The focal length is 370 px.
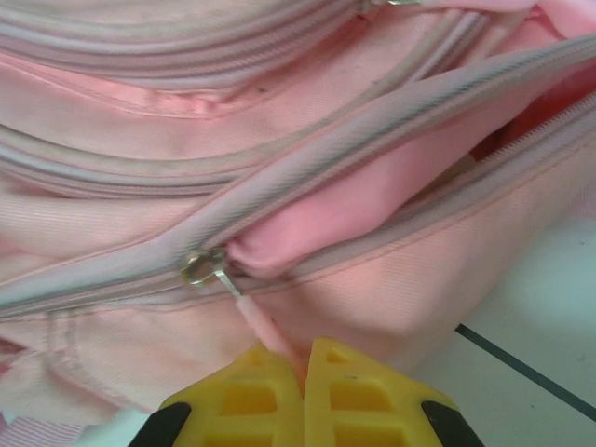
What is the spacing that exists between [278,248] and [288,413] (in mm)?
38

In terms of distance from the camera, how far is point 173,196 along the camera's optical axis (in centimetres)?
9.8

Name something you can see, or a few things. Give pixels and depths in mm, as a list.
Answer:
- student bag (187, 112): 105 mm
- metal slider (200, 270): 90 mm

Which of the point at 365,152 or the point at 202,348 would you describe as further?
the point at 202,348

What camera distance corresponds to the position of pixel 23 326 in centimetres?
10.4

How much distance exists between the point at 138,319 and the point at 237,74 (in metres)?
0.073

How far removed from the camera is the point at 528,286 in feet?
0.479

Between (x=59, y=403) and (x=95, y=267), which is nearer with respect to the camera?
(x=95, y=267)

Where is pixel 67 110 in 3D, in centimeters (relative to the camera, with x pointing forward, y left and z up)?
(10.4, 6.6, 3.3)

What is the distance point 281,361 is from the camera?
79 millimetres

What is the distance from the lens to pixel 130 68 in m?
0.098

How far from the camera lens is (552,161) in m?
0.100

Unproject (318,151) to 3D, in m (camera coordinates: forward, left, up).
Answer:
(0.079, -0.004, 0.016)

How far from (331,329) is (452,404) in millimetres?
44

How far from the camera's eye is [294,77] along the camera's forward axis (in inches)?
4.14

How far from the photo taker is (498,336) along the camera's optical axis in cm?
14.1
